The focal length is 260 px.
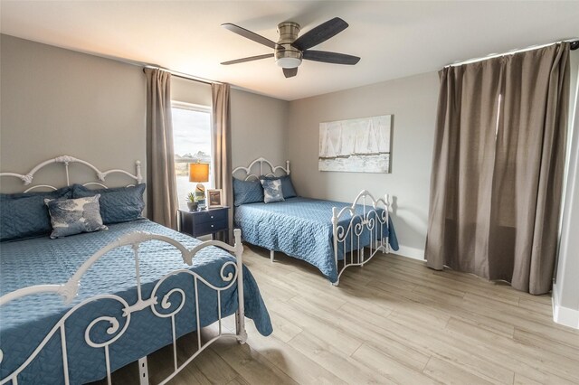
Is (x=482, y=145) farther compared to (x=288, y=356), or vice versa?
(x=482, y=145)

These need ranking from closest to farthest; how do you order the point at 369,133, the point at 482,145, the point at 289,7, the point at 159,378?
the point at 159,378 → the point at 289,7 → the point at 482,145 → the point at 369,133

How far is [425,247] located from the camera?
10.7ft

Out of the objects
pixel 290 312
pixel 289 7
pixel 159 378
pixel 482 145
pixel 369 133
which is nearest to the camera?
pixel 159 378

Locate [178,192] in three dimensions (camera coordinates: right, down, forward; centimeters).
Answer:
(-149, 1, 355)

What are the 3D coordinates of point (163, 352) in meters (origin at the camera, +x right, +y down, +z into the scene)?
(-0.85, 1.08, 1.78)

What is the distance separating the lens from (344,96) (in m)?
4.02

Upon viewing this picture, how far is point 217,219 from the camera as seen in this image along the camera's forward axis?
3.44 m

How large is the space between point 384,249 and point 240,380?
2.70 meters

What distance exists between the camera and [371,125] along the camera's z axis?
12.2 ft

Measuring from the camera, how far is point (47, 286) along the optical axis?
3.26 ft

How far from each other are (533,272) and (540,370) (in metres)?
1.20

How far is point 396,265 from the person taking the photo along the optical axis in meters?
3.29

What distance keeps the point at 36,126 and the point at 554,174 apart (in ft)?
15.8

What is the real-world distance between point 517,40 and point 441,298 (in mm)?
2442

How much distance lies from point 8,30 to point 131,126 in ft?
3.74

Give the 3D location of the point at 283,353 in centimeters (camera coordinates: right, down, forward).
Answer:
(-4, 110, 179)

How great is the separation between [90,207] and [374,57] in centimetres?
313

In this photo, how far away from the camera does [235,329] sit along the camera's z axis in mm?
2021

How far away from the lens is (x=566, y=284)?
208cm

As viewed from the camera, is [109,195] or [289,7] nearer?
[289,7]

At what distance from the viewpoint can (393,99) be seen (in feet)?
11.6

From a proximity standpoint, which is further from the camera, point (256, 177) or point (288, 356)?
point (256, 177)
